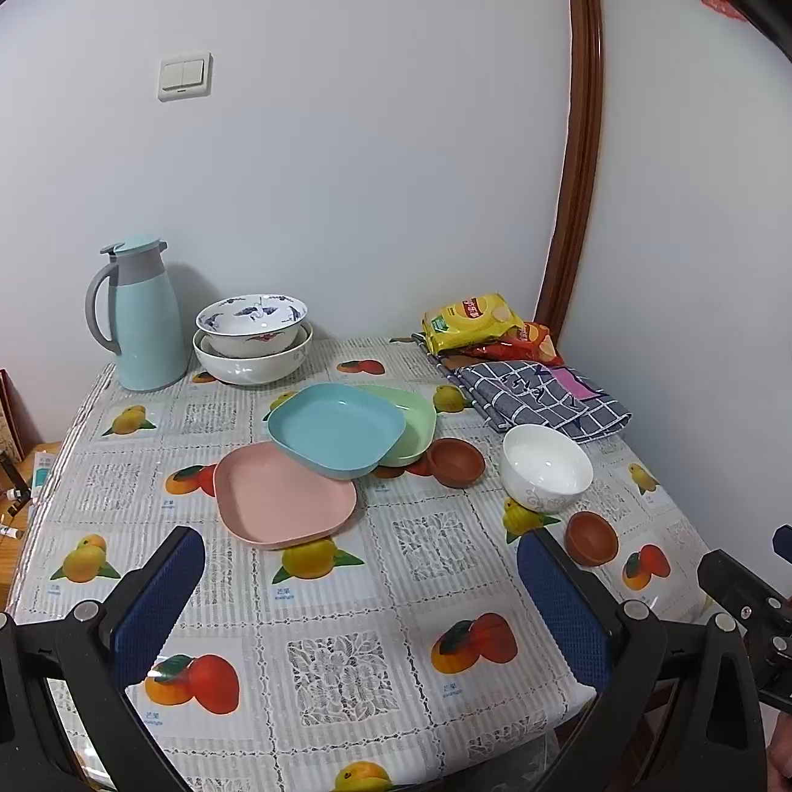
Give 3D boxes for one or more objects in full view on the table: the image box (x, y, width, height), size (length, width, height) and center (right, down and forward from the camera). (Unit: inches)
1. small brown bowl: [426, 438, 60, 51]; [2.6, 2.6, 1.1]; [2.8, 3.4, 17.4] in

